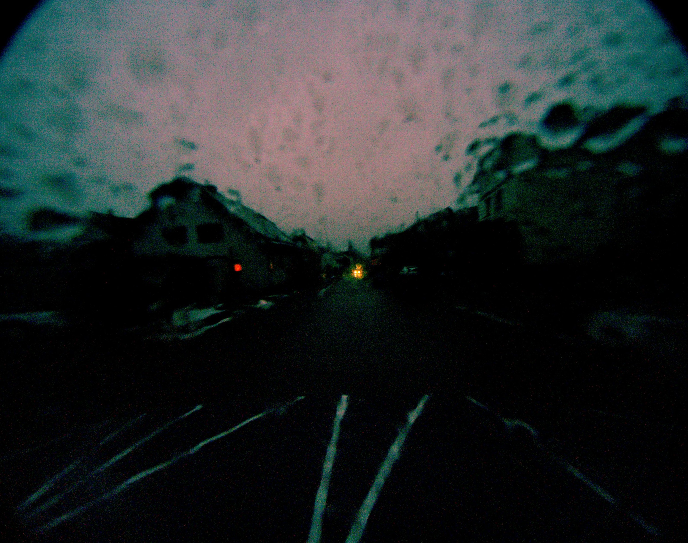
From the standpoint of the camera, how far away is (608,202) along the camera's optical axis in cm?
1103

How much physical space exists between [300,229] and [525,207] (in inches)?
1734

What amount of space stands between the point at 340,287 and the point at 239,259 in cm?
1207

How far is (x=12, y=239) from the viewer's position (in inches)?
1315

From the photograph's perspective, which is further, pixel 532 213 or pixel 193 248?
pixel 193 248

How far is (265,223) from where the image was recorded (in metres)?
26.9

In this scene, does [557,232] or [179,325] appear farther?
[557,232]

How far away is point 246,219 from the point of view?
1941cm

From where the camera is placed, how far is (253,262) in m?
18.2

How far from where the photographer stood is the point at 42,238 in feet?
100

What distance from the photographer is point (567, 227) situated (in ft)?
37.1

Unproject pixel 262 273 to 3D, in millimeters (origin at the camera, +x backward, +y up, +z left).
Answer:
(-18244, 65, 6239)

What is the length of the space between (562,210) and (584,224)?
1.06m

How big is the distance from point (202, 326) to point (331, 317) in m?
4.32

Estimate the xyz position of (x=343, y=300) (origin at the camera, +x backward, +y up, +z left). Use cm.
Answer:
(-1457, -160, 12)

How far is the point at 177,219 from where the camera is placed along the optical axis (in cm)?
1802

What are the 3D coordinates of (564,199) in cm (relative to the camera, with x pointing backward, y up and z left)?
(-1140, 351, -1035)

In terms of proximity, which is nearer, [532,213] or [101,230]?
[532,213]

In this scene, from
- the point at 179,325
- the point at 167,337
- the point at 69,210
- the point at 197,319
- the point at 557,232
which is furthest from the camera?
the point at 69,210

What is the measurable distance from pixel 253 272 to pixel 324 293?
5.58 meters

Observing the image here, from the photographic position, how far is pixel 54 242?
102 ft

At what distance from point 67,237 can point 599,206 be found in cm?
5175

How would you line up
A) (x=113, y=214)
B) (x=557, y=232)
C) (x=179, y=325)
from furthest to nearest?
(x=113, y=214)
(x=557, y=232)
(x=179, y=325)
